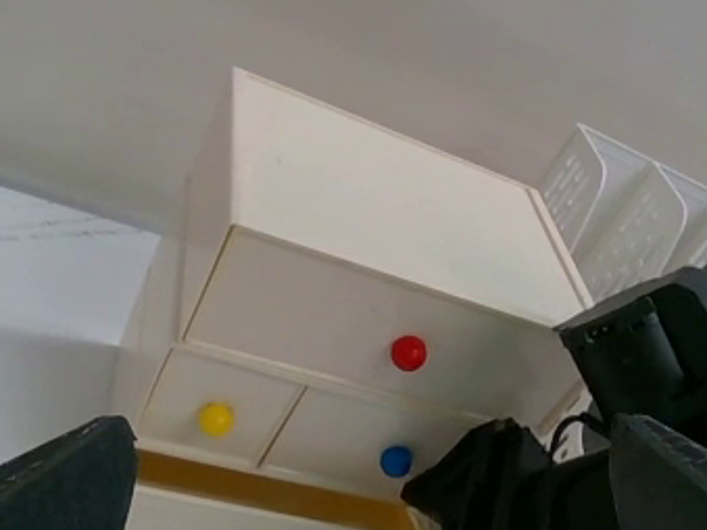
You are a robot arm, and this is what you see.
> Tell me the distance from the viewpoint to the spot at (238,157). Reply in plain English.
0.43 m.
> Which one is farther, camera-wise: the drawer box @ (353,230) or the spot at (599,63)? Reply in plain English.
That's the spot at (599,63).
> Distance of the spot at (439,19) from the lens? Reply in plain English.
It's roughly 0.70 m from the lens.
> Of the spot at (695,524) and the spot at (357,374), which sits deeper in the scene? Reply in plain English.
The spot at (357,374) is the more distant one.
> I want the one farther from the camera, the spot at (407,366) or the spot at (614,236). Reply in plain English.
The more distant is the spot at (614,236).
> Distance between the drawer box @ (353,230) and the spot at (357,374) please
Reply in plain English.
They're about 0.08 m apart.
